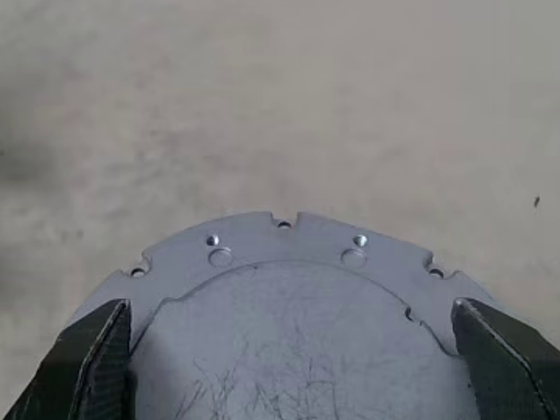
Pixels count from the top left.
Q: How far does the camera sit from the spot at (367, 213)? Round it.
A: 17 cm.
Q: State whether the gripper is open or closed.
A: open
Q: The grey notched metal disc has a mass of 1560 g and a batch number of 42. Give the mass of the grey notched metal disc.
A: 1560 g
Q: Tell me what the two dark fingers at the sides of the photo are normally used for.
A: gripping objects
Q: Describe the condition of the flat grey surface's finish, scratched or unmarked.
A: scratched
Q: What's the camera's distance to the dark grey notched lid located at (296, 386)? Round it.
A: 10 cm.
